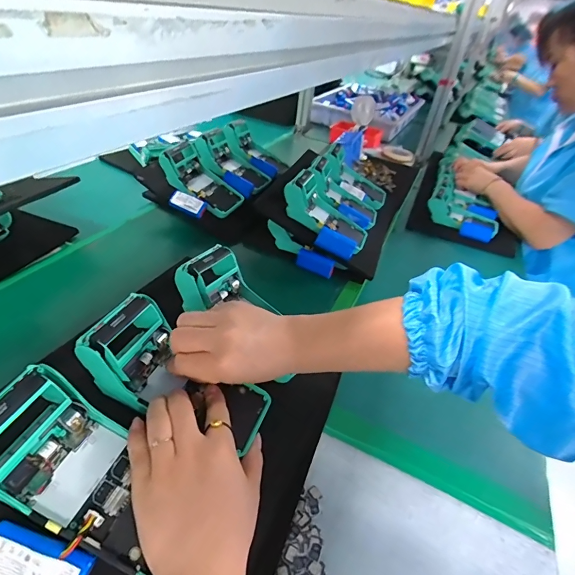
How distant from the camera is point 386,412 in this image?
1.483ft

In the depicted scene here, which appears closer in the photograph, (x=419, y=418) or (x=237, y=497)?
(x=237, y=497)

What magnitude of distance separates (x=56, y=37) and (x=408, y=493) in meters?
0.451

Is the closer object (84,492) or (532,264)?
(84,492)

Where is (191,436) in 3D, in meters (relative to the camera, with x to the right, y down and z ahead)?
(-0.074, 0.115, 0.284)

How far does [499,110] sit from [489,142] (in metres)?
0.851

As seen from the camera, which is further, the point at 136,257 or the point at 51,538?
the point at 136,257

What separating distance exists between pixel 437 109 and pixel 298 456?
1.270m

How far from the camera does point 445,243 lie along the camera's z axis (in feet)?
2.870

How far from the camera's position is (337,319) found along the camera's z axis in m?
0.346

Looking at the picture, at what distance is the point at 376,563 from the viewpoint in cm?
33.6

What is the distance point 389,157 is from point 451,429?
1028 mm

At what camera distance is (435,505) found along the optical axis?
384 millimetres

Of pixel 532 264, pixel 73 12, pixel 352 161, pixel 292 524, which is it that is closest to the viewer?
pixel 73 12

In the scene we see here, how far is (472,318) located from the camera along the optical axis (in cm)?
29.1

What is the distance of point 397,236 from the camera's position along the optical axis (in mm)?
898

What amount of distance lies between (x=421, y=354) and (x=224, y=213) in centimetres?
51.8

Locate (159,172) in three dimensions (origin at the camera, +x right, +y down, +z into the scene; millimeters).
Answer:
(-256, -230, 732)

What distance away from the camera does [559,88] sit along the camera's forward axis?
77.5cm

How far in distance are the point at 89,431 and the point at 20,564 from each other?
8.9 cm

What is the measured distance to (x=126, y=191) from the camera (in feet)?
2.642

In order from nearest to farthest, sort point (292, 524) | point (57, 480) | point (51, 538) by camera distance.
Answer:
point (51, 538) → point (57, 480) → point (292, 524)

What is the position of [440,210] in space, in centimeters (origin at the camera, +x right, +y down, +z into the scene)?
(37.7, -19.1, 90.6)
